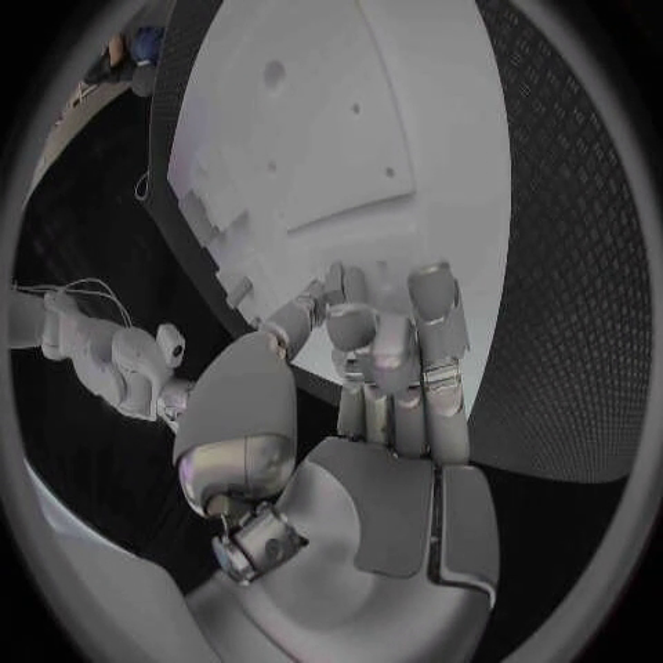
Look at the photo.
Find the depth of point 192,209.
Looks like 16.8 cm.
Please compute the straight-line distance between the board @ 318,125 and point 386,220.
I get 6.0 cm.
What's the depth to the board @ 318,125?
Depth: 8.0 cm.
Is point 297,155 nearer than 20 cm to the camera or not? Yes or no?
Yes.
